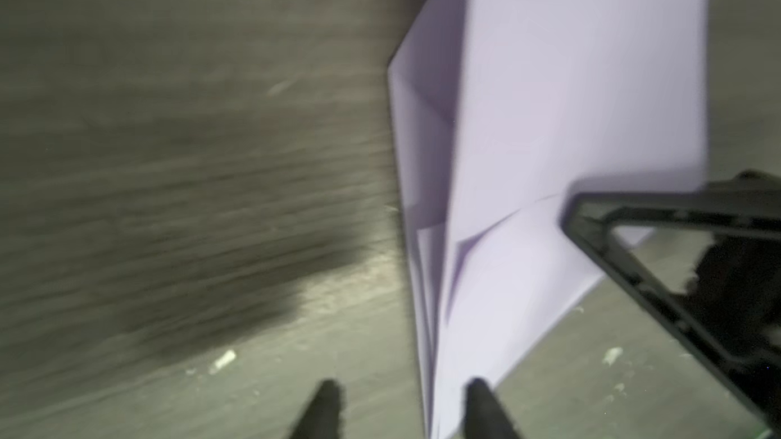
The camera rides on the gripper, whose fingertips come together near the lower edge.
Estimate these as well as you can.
Is the paper at pixel x=576, y=70 at a distance of less than 30 centimeters from the tips of the gripper fingers?
[A] Yes
[B] No
A
